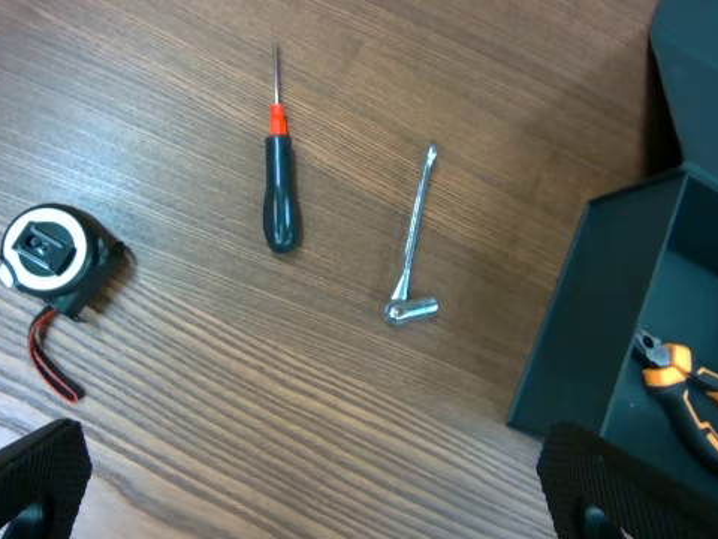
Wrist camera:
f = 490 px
- If the red-and-black screwdriver located at (281, 210) got shoved away from the orange pliers located at (670, 373), would it move to the right from the camera's view?
- No.
- After the wrist spins the camera half a turn around its viewing axis, where would the red-and-black screwdriver located at (281, 210) be relative to the small socket wrench located at (404, 309): right or left?
- Right.
- Suppose the small socket wrench located at (404, 309) gets towed away from the orange pliers located at (670, 373). Which side of the small socket wrench located at (404, 309) is at the back, left or right?
- Right.
- Which of the small socket wrench located at (404, 309) or the red-and-black screwdriver located at (281, 210) survives longer if the picture is cropped upward from its bottom?
- The red-and-black screwdriver.
- If you rotated this photo by 180 degrees, would the orange pliers located at (670, 373) be the lower of the two, compared with the red-and-black screwdriver located at (281, 210)?
- No.
